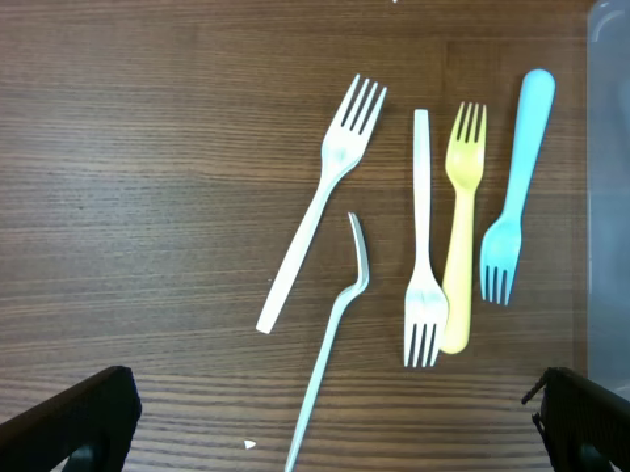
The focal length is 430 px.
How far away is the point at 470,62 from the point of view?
27.9 cm

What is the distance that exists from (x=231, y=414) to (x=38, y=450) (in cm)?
21.0

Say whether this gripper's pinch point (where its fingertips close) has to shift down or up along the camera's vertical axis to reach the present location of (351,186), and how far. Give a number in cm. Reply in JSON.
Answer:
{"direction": "up", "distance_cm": 6.5}

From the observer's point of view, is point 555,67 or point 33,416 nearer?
point 33,416

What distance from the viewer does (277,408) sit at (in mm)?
266

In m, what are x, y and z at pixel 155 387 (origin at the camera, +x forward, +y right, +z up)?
(0.264, -0.096, -0.092)

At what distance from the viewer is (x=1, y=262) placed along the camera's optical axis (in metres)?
0.265

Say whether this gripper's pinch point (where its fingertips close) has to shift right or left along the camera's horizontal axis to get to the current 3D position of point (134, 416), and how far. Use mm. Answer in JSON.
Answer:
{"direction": "left", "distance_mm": 46}

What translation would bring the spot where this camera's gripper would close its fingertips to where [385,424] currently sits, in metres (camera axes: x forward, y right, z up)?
(0.172, 0.040, -0.086)

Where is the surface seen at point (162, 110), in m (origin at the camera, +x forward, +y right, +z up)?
(0.272, -0.095, 0.078)

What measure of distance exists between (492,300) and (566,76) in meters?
0.163

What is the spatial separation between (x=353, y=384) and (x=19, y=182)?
0.240 m

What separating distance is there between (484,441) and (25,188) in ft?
1.078

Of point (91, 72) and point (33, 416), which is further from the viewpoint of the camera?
point (91, 72)

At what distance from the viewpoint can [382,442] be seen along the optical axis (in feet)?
0.874

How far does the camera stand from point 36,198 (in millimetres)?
268

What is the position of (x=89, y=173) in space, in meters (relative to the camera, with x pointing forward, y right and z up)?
(0.269, -0.137, 0.038)

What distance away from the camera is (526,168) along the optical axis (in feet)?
0.892

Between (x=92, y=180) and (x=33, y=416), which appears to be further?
(x=92, y=180)

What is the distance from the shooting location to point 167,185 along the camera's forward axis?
27.0 centimetres

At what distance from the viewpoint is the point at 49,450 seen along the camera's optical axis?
0.234 feet

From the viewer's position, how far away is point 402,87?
0.277 metres

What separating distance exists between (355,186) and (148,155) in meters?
0.130

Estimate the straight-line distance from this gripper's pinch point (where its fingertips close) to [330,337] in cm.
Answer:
17.5

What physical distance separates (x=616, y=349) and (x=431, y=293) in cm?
13.8
